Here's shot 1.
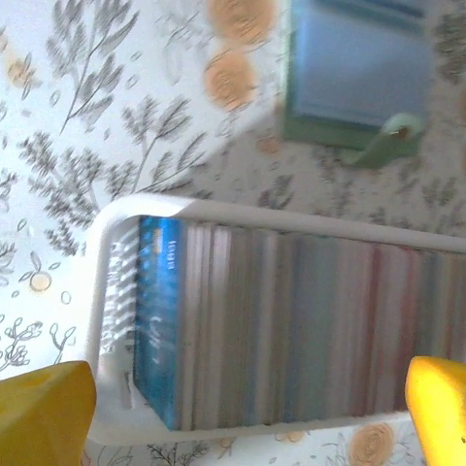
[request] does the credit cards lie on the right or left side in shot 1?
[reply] Left.
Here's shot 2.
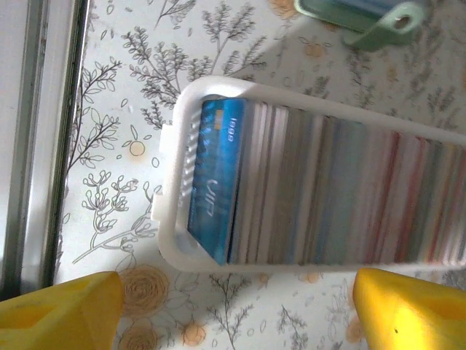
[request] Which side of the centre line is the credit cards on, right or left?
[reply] Right.
